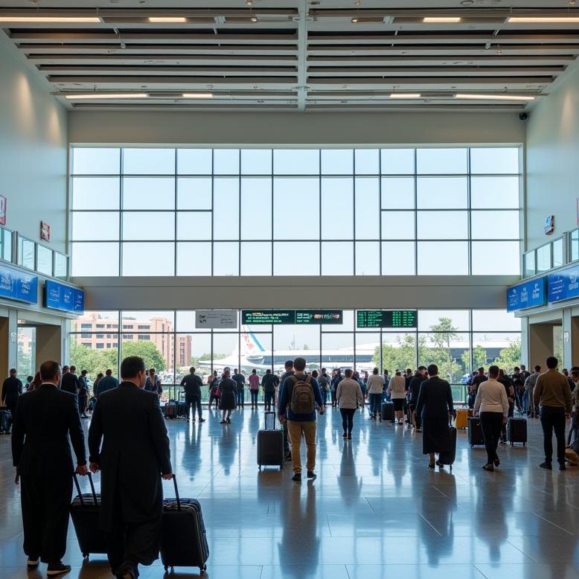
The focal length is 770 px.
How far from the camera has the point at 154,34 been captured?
23.1 metres

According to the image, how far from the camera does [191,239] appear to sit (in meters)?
31.3

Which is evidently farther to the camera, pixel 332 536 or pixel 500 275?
pixel 500 275

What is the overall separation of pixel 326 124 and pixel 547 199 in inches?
353

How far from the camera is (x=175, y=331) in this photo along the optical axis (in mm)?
31121

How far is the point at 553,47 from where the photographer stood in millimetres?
23889

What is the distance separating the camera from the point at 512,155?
103 feet

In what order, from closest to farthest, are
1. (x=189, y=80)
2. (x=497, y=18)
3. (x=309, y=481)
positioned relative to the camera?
(x=309, y=481)
(x=497, y=18)
(x=189, y=80)

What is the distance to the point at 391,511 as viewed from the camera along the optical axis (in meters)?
8.29

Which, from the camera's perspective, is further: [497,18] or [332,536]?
[497,18]

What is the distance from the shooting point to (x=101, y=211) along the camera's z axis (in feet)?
103

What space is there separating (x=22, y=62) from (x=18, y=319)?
8537 millimetres

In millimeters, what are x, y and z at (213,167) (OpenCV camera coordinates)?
(-3124, -5015, 31467)

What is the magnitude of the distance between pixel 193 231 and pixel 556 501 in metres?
24.0

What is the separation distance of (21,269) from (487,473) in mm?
17542

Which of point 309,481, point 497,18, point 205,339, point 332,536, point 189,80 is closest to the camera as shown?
point 332,536

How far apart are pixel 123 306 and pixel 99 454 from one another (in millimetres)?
25573

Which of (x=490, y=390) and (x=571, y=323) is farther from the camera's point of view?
(x=571, y=323)

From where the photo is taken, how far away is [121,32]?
2308cm

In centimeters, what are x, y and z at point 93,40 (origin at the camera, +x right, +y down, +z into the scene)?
(-588, -747, 2307)

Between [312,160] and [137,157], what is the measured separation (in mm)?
7166

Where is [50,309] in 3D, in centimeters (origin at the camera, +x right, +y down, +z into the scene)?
(-847, 72, 2723)

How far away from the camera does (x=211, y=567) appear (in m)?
6.02
